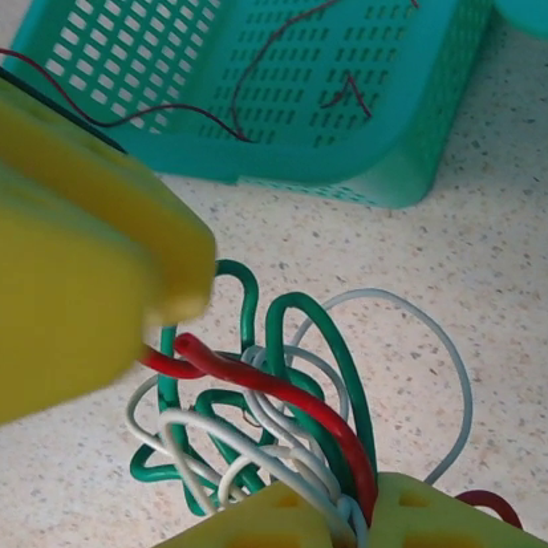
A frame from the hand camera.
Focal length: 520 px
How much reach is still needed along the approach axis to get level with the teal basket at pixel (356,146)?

10.4cm

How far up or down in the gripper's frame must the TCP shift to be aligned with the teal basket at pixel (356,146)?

up by 4.6cm

